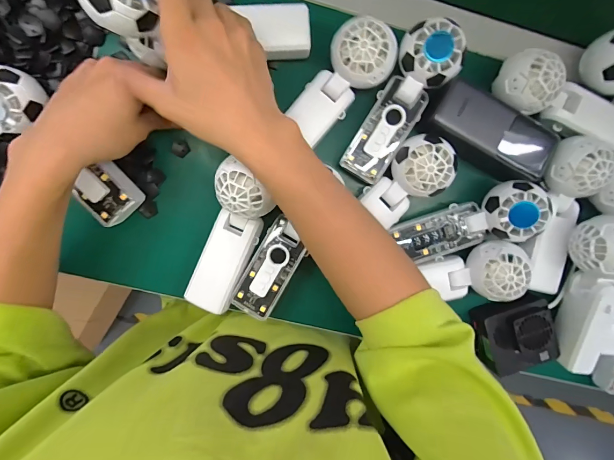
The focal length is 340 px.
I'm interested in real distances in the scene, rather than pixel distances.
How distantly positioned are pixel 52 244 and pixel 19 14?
22.4cm

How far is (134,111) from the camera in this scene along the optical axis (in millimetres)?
292

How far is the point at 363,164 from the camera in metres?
0.349

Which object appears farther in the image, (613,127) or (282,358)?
(613,127)

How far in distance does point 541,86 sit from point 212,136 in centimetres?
31.8

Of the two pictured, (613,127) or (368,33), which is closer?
(368,33)

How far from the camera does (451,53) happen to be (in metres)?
0.311

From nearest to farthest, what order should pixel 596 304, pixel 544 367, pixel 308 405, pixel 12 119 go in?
pixel 308 405 < pixel 12 119 < pixel 596 304 < pixel 544 367

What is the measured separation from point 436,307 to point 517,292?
130mm

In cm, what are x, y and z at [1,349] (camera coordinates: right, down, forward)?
(-25.1, 9.8, 28.2)

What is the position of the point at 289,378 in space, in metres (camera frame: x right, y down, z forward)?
(-0.015, 0.122, 0.283)

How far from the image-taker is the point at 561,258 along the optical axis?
1.210 ft

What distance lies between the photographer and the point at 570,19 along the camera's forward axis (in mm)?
454

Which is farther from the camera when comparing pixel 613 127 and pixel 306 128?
pixel 613 127

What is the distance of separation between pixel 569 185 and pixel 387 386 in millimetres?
287

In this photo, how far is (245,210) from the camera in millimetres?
308

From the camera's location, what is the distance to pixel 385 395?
10.15 inches

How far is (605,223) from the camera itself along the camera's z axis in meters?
0.329

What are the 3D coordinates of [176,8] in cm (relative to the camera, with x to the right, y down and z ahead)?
(-9.0, -15.3, 22.6)

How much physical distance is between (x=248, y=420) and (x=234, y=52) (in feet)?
0.869

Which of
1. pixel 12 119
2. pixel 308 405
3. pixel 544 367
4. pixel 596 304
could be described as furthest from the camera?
pixel 544 367

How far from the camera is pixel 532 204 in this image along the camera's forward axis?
33.1 cm

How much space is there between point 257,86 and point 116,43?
0.658ft
